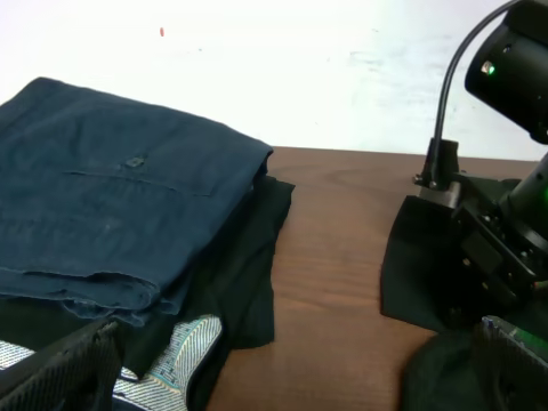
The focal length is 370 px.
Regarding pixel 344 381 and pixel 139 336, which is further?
pixel 344 381

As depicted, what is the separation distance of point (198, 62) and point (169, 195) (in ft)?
1.11

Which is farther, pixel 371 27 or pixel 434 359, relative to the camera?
pixel 371 27

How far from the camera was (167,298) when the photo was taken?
0.24 m

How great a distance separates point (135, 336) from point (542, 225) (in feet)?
0.85

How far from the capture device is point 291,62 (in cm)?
53.2

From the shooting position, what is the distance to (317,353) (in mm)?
280

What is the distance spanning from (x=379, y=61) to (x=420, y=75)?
6.5cm

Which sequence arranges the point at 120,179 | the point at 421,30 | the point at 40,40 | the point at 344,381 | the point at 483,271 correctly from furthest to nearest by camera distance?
the point at 40,40, the point at 421,30, the point at 120,179, the point at 344,381, the point at 483,271

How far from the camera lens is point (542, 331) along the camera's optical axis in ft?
0.96

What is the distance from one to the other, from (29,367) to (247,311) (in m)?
0.23

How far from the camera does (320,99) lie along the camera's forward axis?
1.827ft

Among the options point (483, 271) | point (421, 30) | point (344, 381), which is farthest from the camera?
point (421, 30)

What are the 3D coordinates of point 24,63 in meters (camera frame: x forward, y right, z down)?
(0.579, -0.374, -0.214)

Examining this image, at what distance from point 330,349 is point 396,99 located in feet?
1.32

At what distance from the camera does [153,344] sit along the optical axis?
0.23 m

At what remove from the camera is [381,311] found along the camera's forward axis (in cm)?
31.5

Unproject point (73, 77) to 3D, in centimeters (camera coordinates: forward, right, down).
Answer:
(58.2, -30.4, -19.5)

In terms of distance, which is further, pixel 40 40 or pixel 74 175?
pixel 40 40

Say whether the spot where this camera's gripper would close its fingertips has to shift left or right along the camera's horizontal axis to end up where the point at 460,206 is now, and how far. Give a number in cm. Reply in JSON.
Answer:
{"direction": "right", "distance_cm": 12.4}

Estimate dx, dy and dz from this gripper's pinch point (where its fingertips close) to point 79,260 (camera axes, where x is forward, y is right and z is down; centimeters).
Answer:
(13.6, -12.3, 0.0)

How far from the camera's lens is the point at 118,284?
0.23 meters

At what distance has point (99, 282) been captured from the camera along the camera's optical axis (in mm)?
229

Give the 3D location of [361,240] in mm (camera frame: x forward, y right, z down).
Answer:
(399, 96, 38)

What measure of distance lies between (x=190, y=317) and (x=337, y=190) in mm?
292

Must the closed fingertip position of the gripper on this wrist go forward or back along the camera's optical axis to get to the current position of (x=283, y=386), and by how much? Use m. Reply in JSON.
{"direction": "forward", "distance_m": 0.163}

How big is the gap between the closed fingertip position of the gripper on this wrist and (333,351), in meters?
0.21
